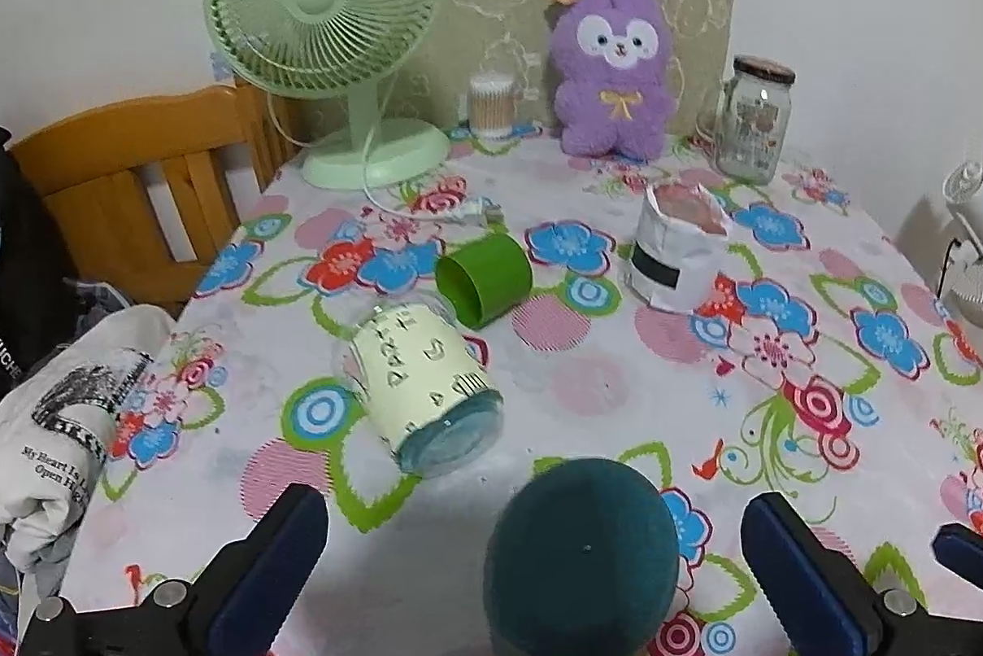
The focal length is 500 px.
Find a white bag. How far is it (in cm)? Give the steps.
Position in the image: (677, 250)
Edges: (634, 238), (723, 259)
Size in pixels = sqrt((723 - 634)^2 + (259 - 238)^2) = 91 px
Actual size ≈ 6.3 cm
Distance from the camera = focal length * actual size / size in pixels = 500 * 6.3 / 91 = 34.6 cm
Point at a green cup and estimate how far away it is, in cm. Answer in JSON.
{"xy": [484, 278], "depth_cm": 31.0}
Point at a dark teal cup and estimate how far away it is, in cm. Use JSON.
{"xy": [581, 571], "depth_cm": 11.6}
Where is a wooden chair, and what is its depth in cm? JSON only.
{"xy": [145, 185], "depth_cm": 58.9}
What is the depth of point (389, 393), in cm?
22.7
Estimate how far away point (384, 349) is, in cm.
23.4
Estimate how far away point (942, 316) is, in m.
0.37
